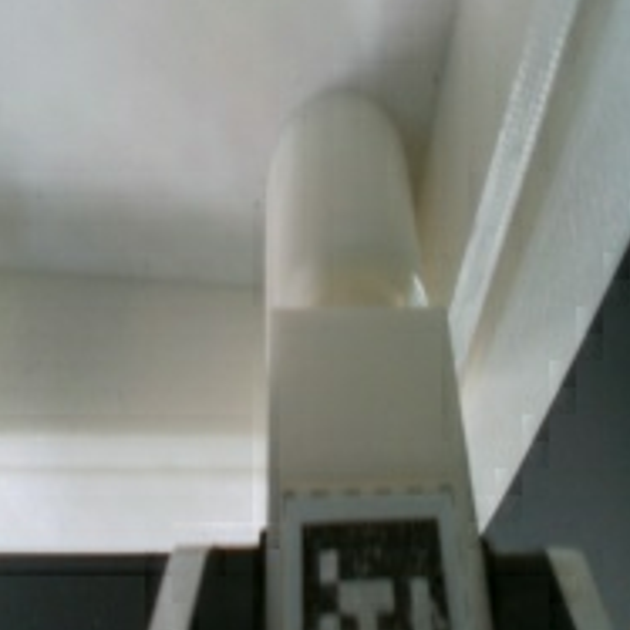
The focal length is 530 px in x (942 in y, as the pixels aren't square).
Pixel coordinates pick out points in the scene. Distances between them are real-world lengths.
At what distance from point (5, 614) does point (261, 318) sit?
5.38 inches

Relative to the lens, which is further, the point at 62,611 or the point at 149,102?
the point at 62,611

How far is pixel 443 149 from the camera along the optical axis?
0.112m

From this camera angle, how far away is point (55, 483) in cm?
12.1

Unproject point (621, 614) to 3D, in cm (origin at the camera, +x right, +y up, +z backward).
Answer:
(15.1, -8.3, -25.7)

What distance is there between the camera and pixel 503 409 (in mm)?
120

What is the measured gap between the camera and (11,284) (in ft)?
0.408

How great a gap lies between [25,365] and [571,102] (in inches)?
4.40

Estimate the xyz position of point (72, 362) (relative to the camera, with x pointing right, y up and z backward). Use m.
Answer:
(-0.053, -0.006, -0.120)

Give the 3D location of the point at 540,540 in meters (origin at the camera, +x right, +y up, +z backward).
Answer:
(0.092, -0.052, -0.215)

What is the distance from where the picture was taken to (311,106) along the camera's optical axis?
0.370ft

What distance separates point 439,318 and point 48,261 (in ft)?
0.304

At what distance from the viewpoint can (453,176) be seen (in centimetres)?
10.7

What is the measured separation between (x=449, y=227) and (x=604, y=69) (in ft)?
0.112

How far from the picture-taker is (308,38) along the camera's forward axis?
0.350 ft

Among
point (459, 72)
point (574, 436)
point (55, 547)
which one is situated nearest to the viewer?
point (459, 72)

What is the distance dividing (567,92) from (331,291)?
0.043 metres

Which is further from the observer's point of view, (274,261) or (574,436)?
(574,436)

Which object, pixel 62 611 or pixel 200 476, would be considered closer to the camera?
pixel 200 476

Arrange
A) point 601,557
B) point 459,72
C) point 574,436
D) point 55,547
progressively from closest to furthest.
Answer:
point 459,72 < point 55,547 < point 574,436 < point 601,557

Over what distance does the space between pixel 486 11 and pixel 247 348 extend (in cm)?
6.9

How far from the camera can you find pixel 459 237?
4.07 inches

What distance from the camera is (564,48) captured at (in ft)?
0.261
